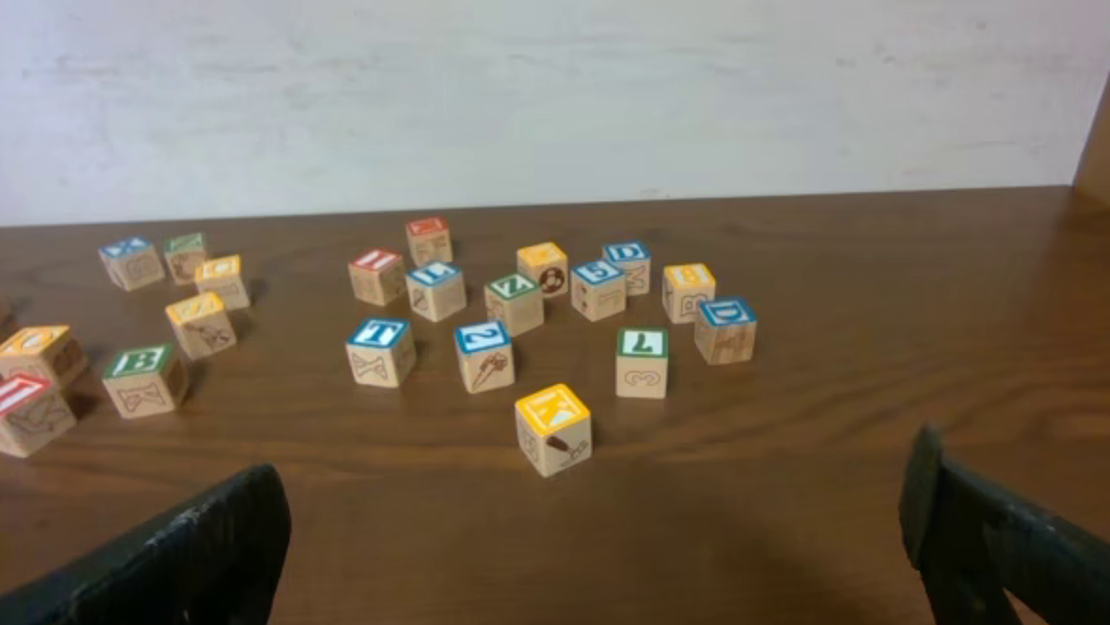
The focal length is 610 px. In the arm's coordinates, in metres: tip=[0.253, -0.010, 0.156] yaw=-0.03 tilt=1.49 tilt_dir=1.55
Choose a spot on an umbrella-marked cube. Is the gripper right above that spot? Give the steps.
Umbrella-marked cube: pixel (32, 415)
Going straight down, the gripper lands: below the image
Gap right in the image ≈ -0.310 m
Gap up in the image ≈ 0.187 m
Image right, in the arm's axes = (cos(yaw), sin(yaw)) = (cos(-0.03), sin(-0.03)) = (1.000, -0.030)
Image up, in the arm's axes = (-sin(yaw), cos(yaw)) = (0.030, 1.000)
Move = gap right · image right + gap up · image up = -0.310 · (1.000, -0.030) + 0.187 · (0.030, 1.000) = (-0.304, 0.196) m
Goal = tip + move = (0.253, -0.010) + (-0.304, 0.196) = (-0.051, 0.186) m
Length of the move = √((-0.304)² + 0.196²) = 0.362 m
Lined up (within 0.02 m)? 0.362 ≥ 0.02, so no
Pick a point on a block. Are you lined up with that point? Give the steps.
Block: pixel (550, 413)
Going straight down, the gripper lands: below the image
Gap right in the image ≈ -0.025 m
Gap up in the image ≈ 0.174 m
Image right, in the arm's axes = (cos(yaw), sin(yaw)) = (cos(-0.03), sin(-0.03)) = (1.000, -0.030)
Image up, in the arm's axes = (-sin(yaw), cos(yaw)) = (0.030, 1.000)
Move = gap right · image right + gap up · image up = -0.025 · (1.000, -0.030) + 0.174 · (0.030, 1.000) = (-0.020, 0.175) m
Goal = tip + move = (0.253, -0.010) + (-0.020, 0.175) = (0.233, 0.165) m
Length of the move = √((-0.020)² + 0.175²) = 0.176 m
Lined up (within 0.02 m)? 0.176 ≥ 0.02, so no
